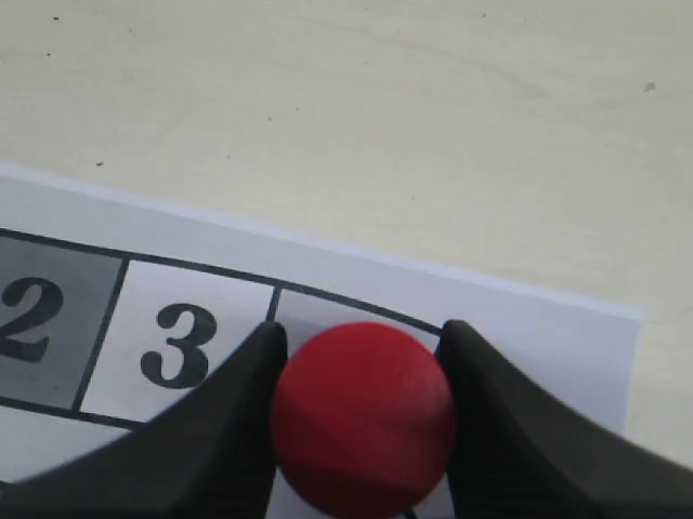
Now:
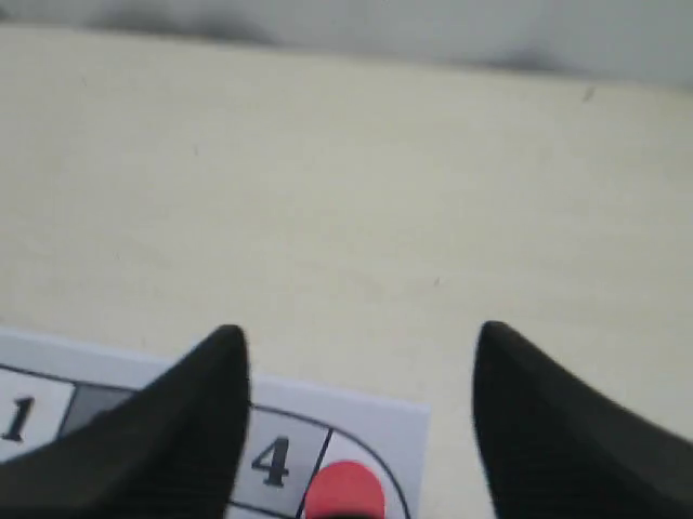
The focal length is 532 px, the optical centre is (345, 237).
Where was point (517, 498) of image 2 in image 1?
on the gripper
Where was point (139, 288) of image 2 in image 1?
[92, 73]
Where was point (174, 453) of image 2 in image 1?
on the gripper
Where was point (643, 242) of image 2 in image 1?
out of view
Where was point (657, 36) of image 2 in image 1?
out of view
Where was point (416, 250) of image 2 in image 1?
[614, 28]
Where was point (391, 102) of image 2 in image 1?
out of view
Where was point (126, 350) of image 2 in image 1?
[71, 184]
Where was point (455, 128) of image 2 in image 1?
out of view
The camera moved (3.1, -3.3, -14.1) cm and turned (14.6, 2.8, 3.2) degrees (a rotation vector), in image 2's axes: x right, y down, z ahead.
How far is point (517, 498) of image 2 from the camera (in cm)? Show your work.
In image 1: it moves with the camera, so can't triangulate
Estimated depth ≈ 9.6 cm
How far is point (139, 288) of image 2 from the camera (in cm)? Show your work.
In image 1: (92, 73)
Lens distortion: small
With the camera's turn undone = (92, 73) rotated by (-14.6, -2.8, -3.2) degrees = (66, 226)
Disparity in x = 66 - 139 = -73 px
Pixels from centre = 66 - 345 = -279 px
Depth = (focal length · move right - pixels from centre · move ahead) / disparity = (532 · 3.1 - (-279) · (-14.1)) / (-73) = (1649.2 - 3933.9) / (-73) = -2284.7 / (-73) = 31.3 cm
